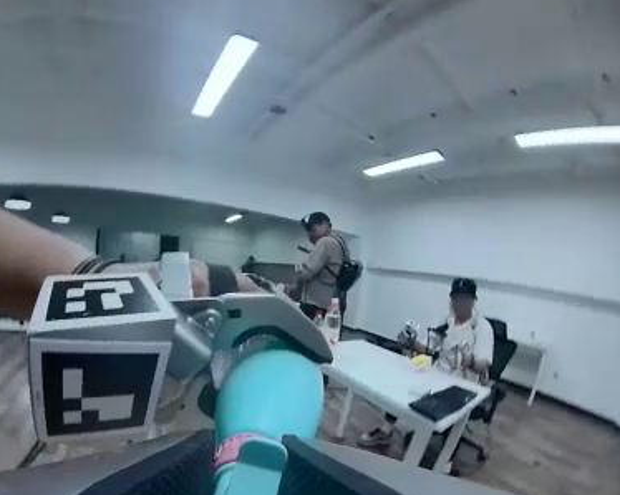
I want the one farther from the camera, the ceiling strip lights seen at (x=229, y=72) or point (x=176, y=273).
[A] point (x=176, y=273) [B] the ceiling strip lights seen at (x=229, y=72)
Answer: B
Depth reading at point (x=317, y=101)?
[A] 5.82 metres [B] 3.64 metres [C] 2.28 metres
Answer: B
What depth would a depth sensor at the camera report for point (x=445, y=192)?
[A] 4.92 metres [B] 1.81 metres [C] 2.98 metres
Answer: A
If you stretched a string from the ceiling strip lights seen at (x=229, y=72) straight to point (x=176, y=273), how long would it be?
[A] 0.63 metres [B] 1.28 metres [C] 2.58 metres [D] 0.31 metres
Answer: C
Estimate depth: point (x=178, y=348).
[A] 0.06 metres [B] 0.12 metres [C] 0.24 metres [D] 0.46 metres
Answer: B
